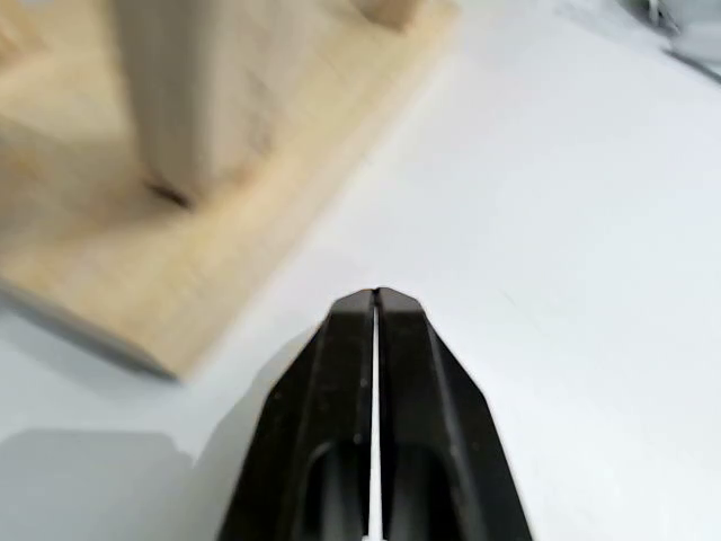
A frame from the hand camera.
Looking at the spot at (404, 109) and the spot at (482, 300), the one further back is the spot at (404, 109).
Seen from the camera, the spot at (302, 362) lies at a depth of 2.7 inches.
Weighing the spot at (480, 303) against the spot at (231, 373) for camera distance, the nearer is the spot at (231, 373).
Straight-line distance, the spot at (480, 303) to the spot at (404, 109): 4.4 inches.
